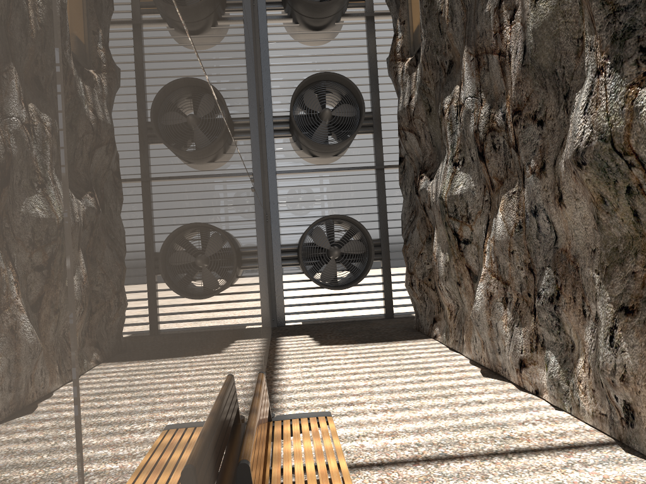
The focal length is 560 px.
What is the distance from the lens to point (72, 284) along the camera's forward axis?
34.0 inches

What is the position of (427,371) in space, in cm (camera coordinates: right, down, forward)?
(136, 169, 730)

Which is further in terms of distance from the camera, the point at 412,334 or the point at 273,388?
the point at 412,334

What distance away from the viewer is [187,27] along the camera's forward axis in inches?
87.2

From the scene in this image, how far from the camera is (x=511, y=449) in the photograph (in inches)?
172

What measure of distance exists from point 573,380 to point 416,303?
5428 millimetres

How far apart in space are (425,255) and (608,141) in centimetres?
618

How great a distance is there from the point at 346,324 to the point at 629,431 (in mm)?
8497

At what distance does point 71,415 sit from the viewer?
823mm

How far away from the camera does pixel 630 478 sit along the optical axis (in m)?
3.72

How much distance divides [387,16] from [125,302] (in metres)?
13.5

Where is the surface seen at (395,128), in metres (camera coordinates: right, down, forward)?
(1.76, -2.74, 13.48)

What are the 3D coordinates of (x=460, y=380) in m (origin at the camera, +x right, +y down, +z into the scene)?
(1.65, 1.66, 6.71)

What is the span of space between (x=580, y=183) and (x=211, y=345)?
138 inches

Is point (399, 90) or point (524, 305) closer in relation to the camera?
point (524, 305)

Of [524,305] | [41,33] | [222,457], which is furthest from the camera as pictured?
[524,305]

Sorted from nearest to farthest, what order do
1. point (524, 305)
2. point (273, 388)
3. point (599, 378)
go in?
point (599, 378) < point (524, 305) < point (273, 388)

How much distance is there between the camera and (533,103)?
547 centimetres

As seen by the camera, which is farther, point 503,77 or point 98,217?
point 503,77

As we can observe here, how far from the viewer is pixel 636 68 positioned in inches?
151

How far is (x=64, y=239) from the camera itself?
32.9 inches

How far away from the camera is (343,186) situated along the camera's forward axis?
43.8 feet

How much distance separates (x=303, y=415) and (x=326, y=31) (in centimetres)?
1106
